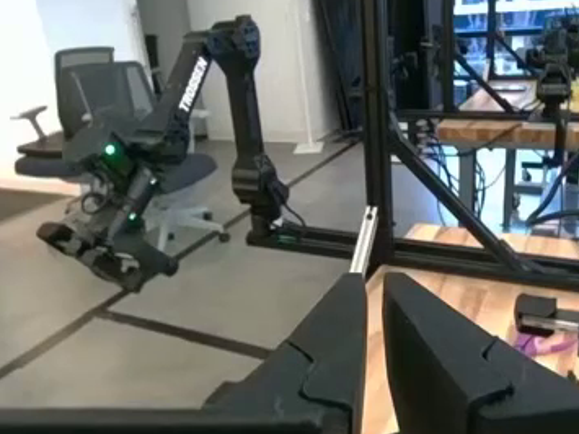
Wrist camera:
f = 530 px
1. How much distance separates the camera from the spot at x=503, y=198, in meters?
2.569 meters.
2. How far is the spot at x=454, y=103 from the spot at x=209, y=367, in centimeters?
152.9 centimeters.
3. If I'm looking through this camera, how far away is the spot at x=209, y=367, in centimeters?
204.7 centimeters.
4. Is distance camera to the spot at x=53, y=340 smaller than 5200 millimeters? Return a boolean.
True
